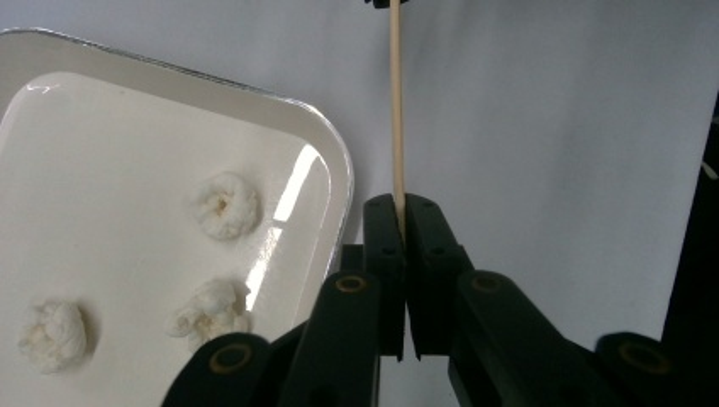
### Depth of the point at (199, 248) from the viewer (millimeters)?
139 millimeters

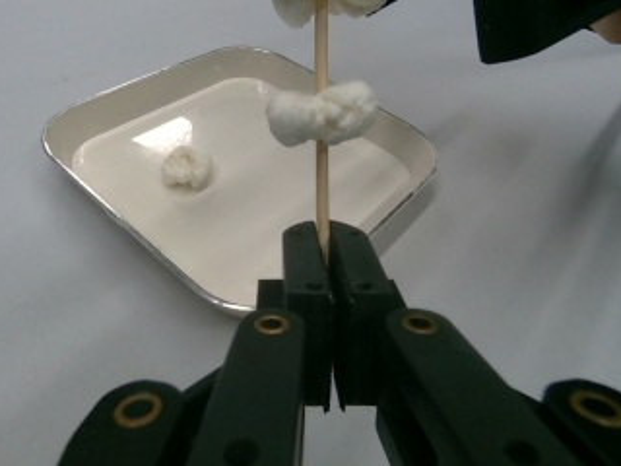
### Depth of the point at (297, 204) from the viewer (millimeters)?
201 millimeters

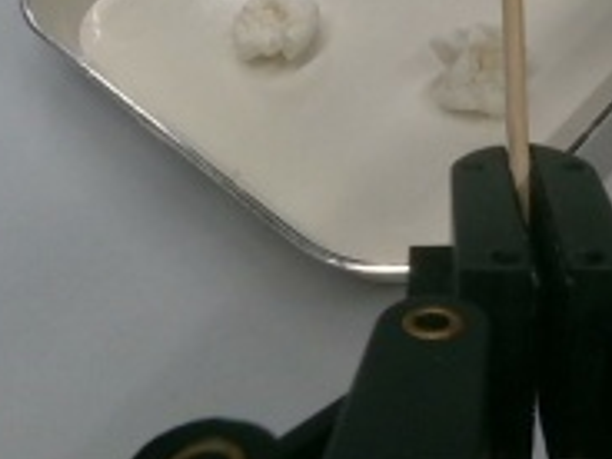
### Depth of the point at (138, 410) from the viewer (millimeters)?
154 millimeters

